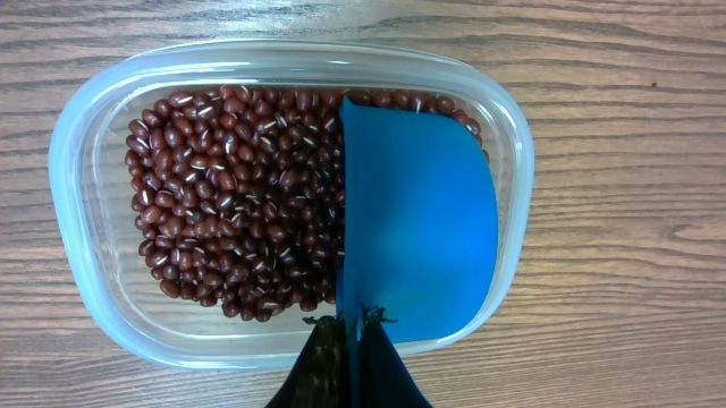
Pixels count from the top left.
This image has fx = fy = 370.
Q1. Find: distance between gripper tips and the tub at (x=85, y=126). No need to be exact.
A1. 4 inches.

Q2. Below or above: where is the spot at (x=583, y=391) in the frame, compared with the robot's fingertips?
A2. The spot at (x=583, y=391) appears below the robot's fingertips in the frame.

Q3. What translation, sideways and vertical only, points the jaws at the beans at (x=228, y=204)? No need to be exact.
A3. 2 inches to the left, then 1 inch up.

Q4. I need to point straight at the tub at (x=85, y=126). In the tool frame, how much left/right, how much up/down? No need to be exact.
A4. It's 3 inches to the left and 2 inches up.

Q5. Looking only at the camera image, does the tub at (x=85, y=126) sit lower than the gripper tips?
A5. No.

